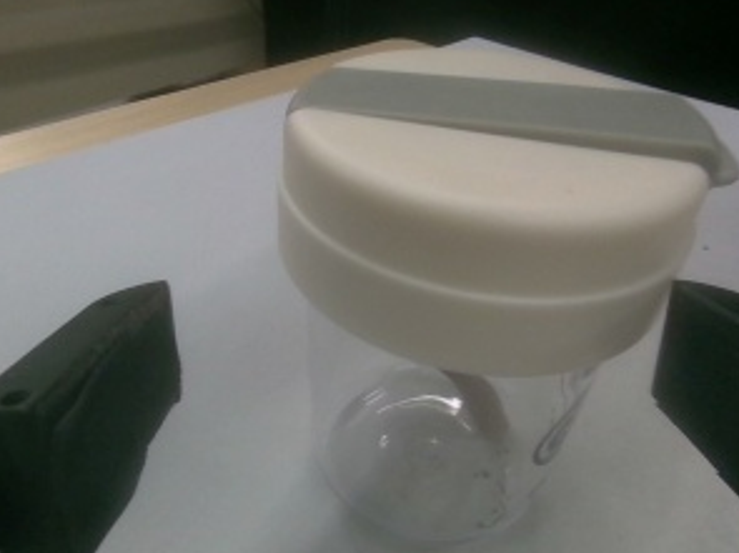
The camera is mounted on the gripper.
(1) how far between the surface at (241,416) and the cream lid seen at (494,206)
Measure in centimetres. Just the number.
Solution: 13.6
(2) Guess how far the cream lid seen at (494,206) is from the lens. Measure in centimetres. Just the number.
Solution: 7.9
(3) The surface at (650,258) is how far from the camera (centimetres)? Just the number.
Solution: 8.7
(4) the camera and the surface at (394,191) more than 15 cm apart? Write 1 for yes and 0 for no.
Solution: 0
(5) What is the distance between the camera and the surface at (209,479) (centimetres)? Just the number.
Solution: 16.6
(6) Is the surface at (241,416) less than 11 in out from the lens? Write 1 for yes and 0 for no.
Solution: 1
